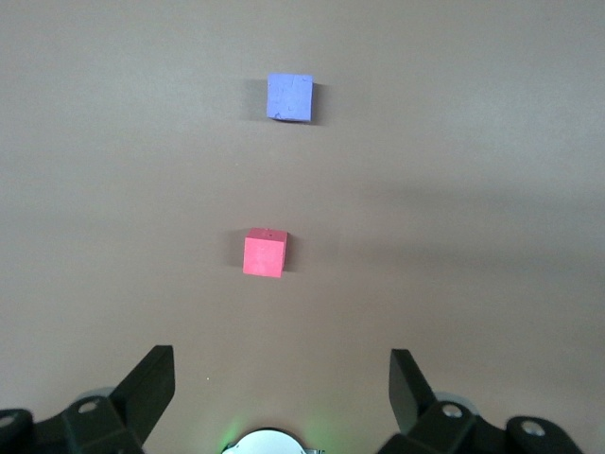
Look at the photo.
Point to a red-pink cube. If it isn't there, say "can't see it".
<264, 253>

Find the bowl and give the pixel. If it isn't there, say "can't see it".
can't see it

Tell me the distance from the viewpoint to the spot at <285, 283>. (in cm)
63.7 centimetres.

